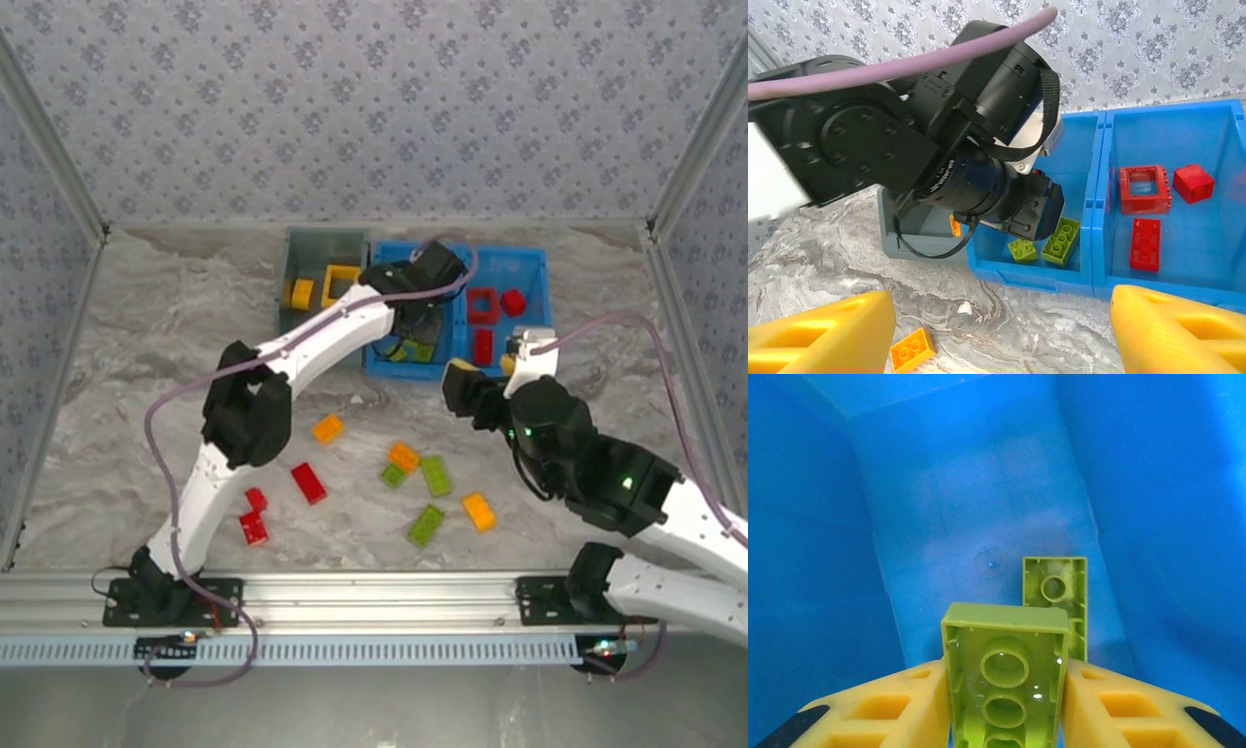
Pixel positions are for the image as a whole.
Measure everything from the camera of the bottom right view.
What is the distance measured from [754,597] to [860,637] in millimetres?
56

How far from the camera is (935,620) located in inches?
6.81

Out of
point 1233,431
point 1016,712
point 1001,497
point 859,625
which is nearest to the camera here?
point 1233,431

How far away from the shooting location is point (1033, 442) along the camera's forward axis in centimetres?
17.4

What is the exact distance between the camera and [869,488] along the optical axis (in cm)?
17.9

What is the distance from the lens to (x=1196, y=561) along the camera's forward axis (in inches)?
3.46

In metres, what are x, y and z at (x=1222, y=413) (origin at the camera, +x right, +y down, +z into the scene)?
(0.047, -0.032, 0.064)

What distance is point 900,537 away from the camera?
0.580 feet

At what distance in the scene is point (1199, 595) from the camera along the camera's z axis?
90mm

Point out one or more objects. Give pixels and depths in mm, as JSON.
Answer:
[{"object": "olive-green brick", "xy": [1004, 674], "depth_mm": 81}]

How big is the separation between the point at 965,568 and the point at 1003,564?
0.022 metres

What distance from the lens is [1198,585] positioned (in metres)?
0.089

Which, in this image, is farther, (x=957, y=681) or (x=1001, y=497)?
(x=1001, y=497)

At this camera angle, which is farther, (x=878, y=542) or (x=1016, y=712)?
(x=878, y=542)

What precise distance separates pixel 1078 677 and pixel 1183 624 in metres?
0.052

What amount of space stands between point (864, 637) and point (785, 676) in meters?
0.049

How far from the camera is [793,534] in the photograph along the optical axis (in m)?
0.118

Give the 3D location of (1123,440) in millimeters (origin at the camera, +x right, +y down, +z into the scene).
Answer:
(45, -45, 112)
